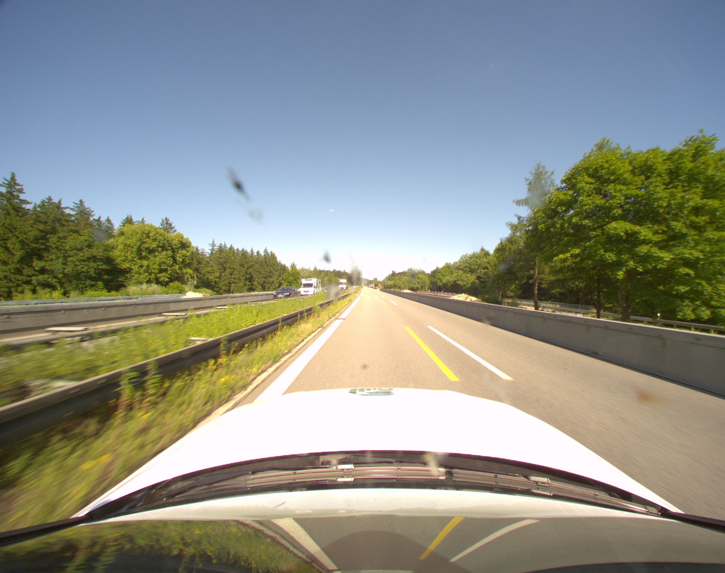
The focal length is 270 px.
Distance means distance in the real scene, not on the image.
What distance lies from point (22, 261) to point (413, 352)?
73.0m

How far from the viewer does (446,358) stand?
567 cm

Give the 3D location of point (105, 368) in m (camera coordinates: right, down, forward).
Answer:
(-2.78, 0.88, 2.88)

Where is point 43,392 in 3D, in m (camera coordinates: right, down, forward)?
(-2.69, 0.88, 2.25)

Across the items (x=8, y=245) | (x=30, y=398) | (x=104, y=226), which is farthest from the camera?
(x=104, y=226)

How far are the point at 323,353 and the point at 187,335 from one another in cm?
276

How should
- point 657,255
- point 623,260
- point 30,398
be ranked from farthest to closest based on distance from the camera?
point 623,260, point 657,255, point 30,398

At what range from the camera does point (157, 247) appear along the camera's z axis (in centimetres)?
5872

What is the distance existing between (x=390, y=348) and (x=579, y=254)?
470 inches

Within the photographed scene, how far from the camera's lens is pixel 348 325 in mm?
10788

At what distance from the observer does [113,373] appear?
8.51 feet

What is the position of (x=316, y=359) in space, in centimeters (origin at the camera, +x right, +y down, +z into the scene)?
(-109, 158, 579)

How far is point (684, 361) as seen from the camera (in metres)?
4.11

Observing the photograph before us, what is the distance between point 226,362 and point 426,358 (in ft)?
12.3

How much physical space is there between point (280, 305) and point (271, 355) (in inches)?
180

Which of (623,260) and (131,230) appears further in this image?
(131,230)

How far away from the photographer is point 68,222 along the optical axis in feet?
175

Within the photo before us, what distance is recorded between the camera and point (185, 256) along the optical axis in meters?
63.1

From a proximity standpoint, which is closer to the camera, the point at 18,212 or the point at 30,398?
the point at 30,398

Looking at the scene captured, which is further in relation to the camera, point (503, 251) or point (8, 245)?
point (8, 245)

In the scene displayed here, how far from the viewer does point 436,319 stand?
12.3 metres

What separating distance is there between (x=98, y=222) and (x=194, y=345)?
100 metres

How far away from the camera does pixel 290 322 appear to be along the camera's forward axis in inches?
344
